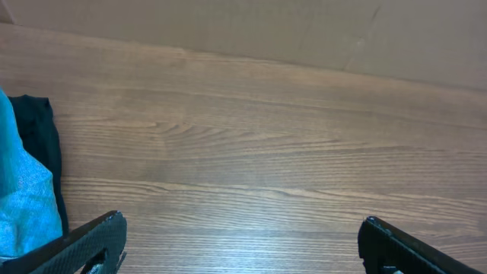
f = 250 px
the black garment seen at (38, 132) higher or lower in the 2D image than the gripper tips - Higher.
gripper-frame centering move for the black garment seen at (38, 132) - 0.289m to the left, 0.072m down.
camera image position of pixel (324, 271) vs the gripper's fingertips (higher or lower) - Lower.
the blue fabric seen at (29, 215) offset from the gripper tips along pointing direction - 0.114m.
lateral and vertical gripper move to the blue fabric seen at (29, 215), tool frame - 0.214m to the left, 0.106m down.
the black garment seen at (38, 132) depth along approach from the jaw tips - 0.240m.
